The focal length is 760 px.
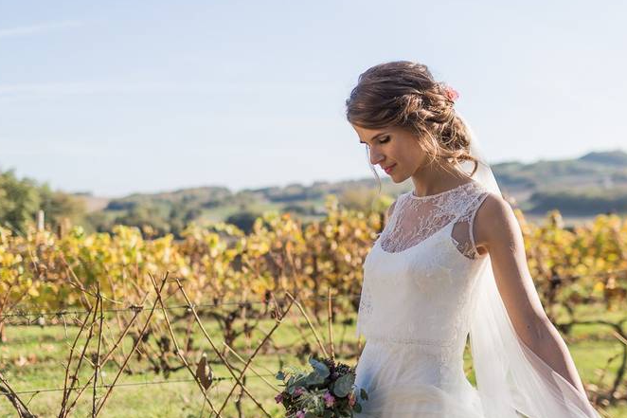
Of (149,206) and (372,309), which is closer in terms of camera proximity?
(372,309)

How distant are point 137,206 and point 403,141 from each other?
107 feet

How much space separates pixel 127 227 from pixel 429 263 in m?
6.27

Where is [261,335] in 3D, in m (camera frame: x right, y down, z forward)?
(-0.51, 1.24, 7.52)

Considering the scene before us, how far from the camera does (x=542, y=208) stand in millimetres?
63744

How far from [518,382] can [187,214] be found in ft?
110

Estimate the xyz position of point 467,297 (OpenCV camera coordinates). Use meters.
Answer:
(0.45, 0.26, 2.21)

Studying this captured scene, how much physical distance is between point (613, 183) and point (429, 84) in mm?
75229

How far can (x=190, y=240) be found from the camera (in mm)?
8620

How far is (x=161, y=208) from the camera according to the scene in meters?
36.9

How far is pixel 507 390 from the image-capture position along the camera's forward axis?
2.16 m

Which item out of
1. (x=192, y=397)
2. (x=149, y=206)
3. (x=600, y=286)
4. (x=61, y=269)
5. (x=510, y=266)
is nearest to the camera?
(x=510, y=266)

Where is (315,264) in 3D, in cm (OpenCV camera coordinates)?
(3, 64, 875)

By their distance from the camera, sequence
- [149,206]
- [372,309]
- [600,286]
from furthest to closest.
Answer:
[149,206] > [600,286] > [372,309]

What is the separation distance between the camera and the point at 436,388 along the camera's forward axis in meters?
2.16

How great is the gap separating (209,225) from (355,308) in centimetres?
201

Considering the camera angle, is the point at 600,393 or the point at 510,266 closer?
the point at 510,266

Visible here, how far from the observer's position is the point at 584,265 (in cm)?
1014

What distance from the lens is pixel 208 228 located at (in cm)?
926

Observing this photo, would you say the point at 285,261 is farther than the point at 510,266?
Yes

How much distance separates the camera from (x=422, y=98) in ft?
7.50

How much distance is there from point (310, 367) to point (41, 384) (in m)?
3.50

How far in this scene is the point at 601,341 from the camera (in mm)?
9195
